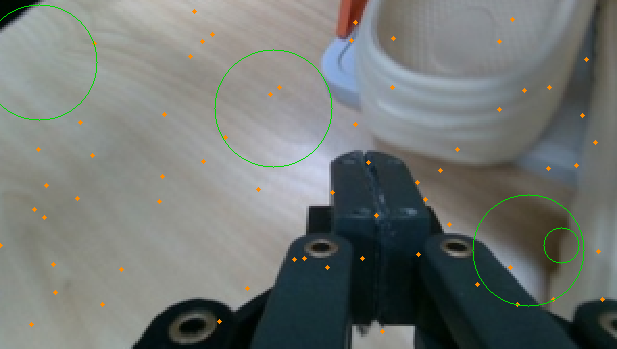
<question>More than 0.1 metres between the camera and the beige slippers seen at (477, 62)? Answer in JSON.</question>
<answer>{"answer": true}</answer>
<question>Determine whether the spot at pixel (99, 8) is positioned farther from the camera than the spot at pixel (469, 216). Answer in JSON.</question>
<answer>{"answer": true}</answer>
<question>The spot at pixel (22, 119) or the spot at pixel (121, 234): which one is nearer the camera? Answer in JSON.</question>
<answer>{"answer": "spot at pixel (121, 234)"}</answer>
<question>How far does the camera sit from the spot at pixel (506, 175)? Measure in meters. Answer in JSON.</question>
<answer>{"answer_m": 0.173}</answer>
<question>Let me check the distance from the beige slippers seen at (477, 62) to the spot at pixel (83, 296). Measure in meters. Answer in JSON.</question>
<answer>{"answer_m": 0.210}</answer>
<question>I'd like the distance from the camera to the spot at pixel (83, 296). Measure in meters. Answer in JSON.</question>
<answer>{"answer_m": 0.203}</answer>
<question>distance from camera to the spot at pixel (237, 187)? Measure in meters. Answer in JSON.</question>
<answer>{"answer_m": 0.210}</answer>
